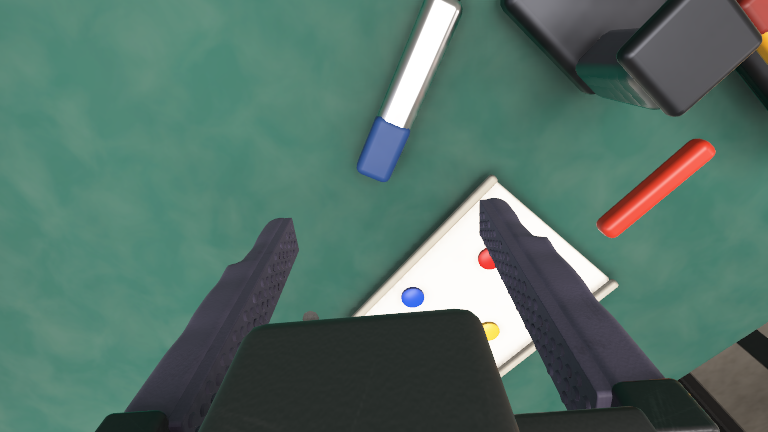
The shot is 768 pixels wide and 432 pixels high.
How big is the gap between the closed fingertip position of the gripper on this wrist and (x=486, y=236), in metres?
0.04

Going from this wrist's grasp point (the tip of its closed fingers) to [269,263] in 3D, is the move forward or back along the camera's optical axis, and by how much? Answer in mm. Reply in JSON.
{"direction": "back", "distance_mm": 35}

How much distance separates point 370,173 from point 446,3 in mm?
129

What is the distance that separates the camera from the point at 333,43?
0.930 ft

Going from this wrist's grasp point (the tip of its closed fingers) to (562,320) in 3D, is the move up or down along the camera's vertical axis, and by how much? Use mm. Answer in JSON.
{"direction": "down", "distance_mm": 21}

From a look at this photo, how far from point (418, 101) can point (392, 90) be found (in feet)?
0.07

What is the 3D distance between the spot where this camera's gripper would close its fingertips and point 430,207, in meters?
0.17

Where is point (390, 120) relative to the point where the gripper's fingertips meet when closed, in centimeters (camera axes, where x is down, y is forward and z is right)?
(-7.6, 11.6, 0.4)

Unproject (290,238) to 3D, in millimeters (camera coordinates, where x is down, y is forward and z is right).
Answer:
(9, 160, -39)

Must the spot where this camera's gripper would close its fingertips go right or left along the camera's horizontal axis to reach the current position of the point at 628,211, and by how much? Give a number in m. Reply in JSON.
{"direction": "right", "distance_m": 0.118}

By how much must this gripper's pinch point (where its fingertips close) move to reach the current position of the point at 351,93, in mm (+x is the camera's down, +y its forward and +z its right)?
(-100, 129, -27)

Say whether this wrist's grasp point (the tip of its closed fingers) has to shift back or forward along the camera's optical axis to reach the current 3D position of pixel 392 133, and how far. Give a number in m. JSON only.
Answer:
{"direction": "forward", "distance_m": 0.119}

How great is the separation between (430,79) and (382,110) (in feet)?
0.14

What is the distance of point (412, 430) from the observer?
34 millimetres

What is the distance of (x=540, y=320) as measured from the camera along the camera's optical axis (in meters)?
0.10

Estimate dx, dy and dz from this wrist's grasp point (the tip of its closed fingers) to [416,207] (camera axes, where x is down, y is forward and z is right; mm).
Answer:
(-12, 169, 28)

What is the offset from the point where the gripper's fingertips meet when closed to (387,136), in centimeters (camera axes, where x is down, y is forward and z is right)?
(-6.4, 12.0, 0.2)

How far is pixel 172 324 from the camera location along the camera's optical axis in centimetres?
39.2

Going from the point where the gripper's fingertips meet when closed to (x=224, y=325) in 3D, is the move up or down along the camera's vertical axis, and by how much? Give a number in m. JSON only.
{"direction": "down", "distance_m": 0.025}

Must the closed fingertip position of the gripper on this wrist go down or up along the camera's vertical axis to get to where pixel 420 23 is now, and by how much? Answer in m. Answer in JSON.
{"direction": "up", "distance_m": 0.135}
